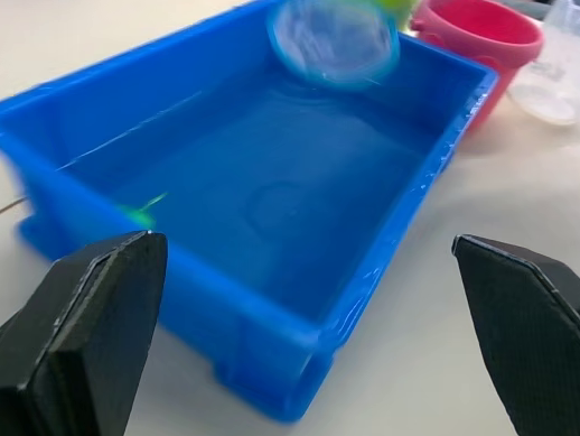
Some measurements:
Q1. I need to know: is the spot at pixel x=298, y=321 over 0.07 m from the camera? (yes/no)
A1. yes

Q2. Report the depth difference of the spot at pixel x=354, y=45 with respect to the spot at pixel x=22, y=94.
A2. 0.119 m

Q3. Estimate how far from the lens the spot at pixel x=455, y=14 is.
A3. 0.381 m

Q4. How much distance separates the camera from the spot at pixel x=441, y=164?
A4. 0.222 m

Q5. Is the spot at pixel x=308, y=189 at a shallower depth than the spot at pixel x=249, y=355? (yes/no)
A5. no

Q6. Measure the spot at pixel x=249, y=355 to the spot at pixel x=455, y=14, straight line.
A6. 0.353 m

